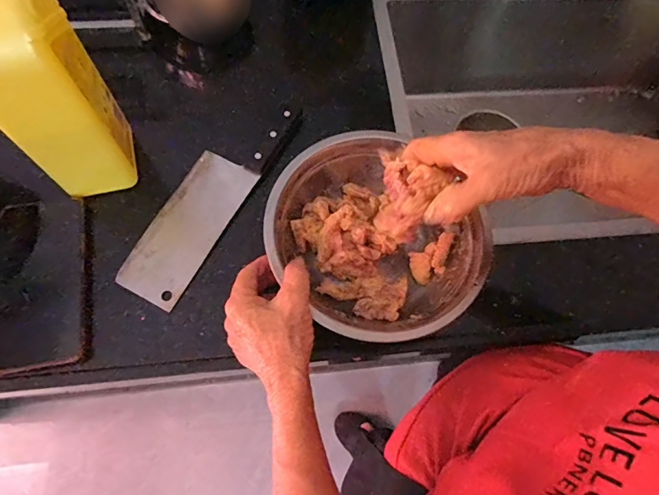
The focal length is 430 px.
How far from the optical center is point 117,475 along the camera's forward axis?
1098 mm

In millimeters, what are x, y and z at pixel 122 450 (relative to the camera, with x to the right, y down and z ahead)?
(-543, 531, 1116)

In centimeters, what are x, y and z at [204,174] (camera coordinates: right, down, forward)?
(-13.5, -7.9, 46.3)

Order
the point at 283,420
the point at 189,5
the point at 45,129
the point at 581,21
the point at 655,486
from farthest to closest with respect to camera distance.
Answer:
the point at 581,21, the point at 189,5, the point at 45,129, the point at 283,420, the point at 655,486

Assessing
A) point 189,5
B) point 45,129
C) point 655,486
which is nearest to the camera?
point 655,486

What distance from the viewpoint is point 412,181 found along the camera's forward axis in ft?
1.09

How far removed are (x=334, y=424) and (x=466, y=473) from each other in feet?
2.94

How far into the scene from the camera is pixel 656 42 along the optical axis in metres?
0.71

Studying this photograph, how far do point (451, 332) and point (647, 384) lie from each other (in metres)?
0.20

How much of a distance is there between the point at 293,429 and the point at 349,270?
0.17 m

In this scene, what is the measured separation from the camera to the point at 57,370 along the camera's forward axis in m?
0.39

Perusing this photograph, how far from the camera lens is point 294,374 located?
31.8cm

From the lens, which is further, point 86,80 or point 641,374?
point 86,80

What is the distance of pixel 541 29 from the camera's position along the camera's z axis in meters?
0.70

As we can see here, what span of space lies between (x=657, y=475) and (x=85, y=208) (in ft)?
1.63

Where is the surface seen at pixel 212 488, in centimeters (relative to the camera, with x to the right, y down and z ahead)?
(-29.8, 61.6, 108.9)

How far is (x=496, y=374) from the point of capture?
15.32 inches

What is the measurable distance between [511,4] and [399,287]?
0.54 m

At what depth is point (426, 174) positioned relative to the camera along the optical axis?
31.8 cm

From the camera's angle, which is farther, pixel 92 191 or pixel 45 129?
pixel 92 191

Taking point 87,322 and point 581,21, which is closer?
point 87,322

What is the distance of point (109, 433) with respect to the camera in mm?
1127

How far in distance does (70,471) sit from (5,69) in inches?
46.38
